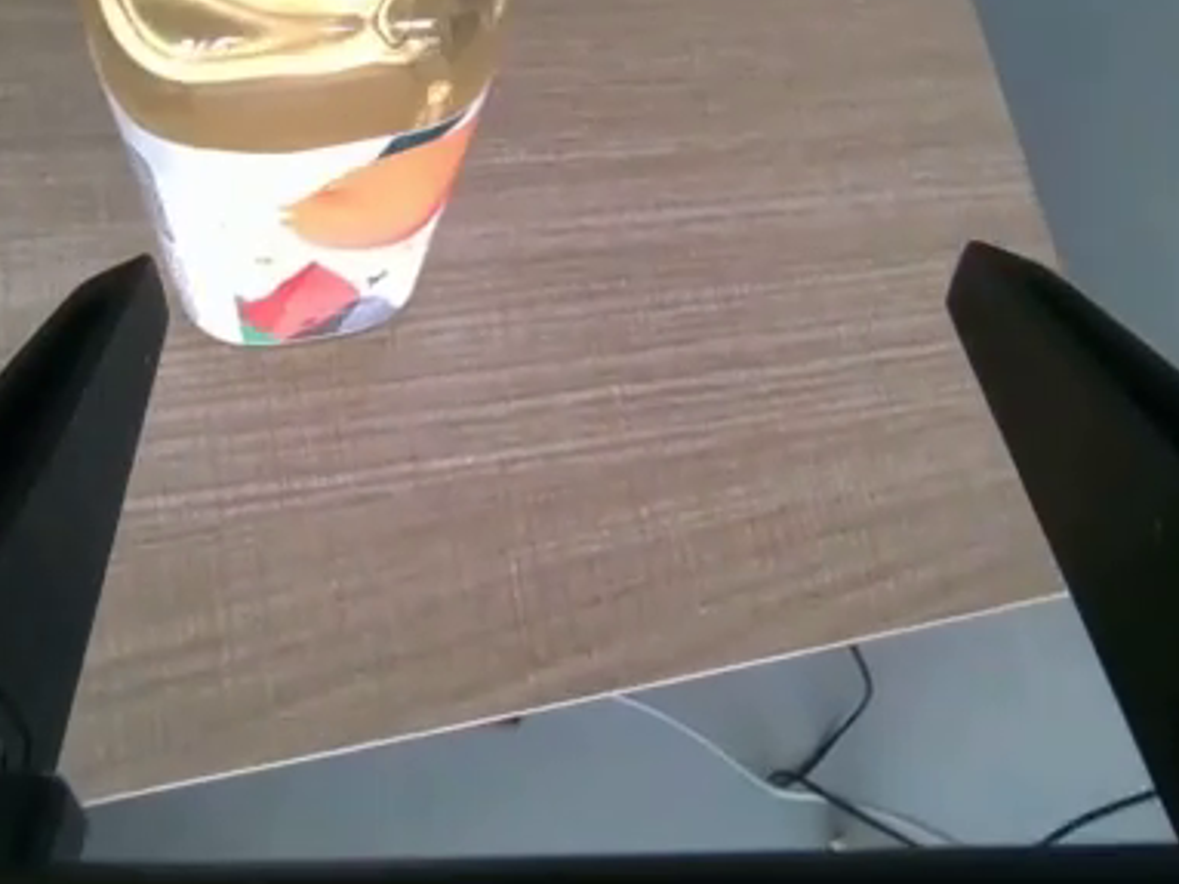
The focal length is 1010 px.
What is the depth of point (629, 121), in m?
0.300
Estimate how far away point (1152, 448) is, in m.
0.086
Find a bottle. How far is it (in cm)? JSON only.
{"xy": [287, 63], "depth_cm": 12.8}
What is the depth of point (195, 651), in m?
0.239
